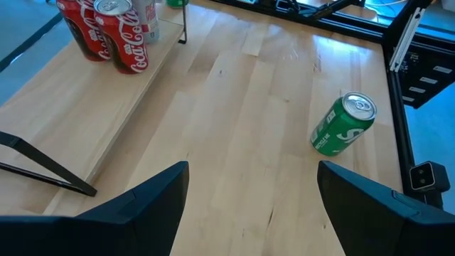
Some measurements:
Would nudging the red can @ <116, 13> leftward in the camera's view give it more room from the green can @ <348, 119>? Yes.
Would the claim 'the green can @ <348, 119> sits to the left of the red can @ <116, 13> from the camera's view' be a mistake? Yes.
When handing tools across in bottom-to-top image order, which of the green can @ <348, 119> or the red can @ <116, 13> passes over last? The red can.
